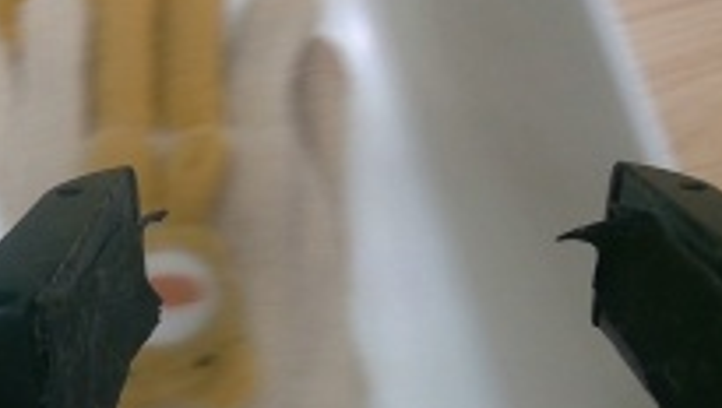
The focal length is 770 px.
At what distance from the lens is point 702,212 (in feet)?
0.293

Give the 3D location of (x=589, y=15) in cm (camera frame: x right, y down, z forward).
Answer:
(7.6, -6.3, 26.3)

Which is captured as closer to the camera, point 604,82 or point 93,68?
point 93,68

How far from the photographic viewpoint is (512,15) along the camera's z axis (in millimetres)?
257

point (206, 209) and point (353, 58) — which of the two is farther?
point (353, 58)

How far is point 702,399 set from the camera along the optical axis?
8.5 cm

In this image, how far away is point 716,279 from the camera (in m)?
0.083

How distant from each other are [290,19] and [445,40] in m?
0.051

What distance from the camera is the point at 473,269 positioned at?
23.4 centimetres

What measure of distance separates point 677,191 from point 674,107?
180mm

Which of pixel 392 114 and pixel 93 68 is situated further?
pixel 392 114

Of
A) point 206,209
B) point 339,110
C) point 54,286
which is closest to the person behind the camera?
point 54,286

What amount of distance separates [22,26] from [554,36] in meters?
0.166

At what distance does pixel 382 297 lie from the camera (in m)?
0.226

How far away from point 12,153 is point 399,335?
12.3cm

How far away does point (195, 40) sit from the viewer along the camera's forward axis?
0.730 feet

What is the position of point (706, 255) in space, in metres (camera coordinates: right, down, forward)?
(0.038, 0.006, 0.086)

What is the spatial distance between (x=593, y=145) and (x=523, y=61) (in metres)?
0.036

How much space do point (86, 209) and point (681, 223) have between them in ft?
0.229

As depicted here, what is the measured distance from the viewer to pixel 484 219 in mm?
238

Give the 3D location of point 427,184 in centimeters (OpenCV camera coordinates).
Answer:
(2.0, -0.6, 23.7)

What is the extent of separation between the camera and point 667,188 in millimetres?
97

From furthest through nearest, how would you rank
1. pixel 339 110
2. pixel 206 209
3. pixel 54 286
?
pixel 339 110 > pixel 206 209 > pixel 54 286
